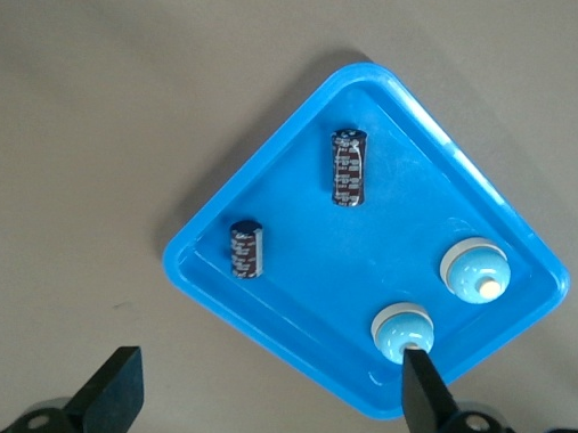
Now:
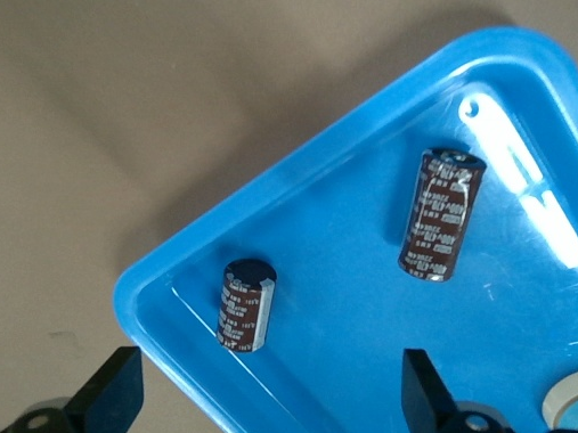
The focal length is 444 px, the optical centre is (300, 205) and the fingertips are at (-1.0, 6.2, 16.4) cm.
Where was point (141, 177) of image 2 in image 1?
[163, 183]
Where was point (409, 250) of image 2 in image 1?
[336, 191]
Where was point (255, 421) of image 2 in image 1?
[269, 325]
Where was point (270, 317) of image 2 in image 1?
[263, 252]
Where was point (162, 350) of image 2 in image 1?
[199, 291]
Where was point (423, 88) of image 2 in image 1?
[323, 100]
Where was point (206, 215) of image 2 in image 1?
[214, 197]
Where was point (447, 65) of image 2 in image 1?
[332, 86]
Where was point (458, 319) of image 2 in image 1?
[376, 228]
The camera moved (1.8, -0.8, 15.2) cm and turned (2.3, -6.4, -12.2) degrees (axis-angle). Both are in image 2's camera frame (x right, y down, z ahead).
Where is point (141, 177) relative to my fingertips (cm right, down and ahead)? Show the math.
Match in image 1: (163, 183)
Lens distortion: small
Corrected for the turn = (163, 183) rotated by (-2.3, 6.4, 12.2) degrees = (221, 179)
Shift in x = 221 - 141 = 80 px
Pixels from centre = 221 - 300 = -79 px
Depth = (focal length * move right - pixels from centre * move ahead) / shift = (444 * 1.8 - (-79) * 15.2) / 80 = (799.2 - (-1200.8)) / 80 = 2000 / 80 = 25.0 cm
Right of the camera = (x - centre x) * depth / focal length = (141 - 300) * 25.0 / 444 = -9.0 cm
Down from the camera = (y - centre y) * depth / focal length = (177 - 205) * 25.0 / 444 = -1.6 cm
Offset = (right, down, depth) - fingertips = (-9.0, -1.6, 25.0) - (-1.0, 6.2, 16.4) = (-8.0, -7.8, 8.6) cm
Would closing now pinch that exact spot? no
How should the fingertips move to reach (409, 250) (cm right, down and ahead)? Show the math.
Match in image 1: (336, 191)
Lens distortion: small
Corrected for the turn = (336, 191) rotated by (-2.3, 6.4, 12.2) degrees = (387, 222)
Shift in y = 222 - 250 = -28 px
Pixels from centre = 222 - 205 = 17 px
Depth = (focal length * move down - pixels from centre * move ahead) / shift = (444 * (-0.8) - 17 * 15.2) / (-28) = (-355.2 - 258.4) / (-28) = -613.6 / (-28) = 21.9 cm
Right of the camera = (x - centre x) * depth / focal length = (409 - 300) * 21.9 / 444 = 5.4 cm
Down from the camera = (y - centre y) * depth / focal length = (250 - 205) * 21.9 / 444 = 2.2 cm
Offset = (right, down, depth) - fingertips = (5.4, 2.2, 21.9) - (-1.0, 6.2, 16.4) = (6.4, -4.0, 5.5) cm
Would closing now pinch that exact spot? no
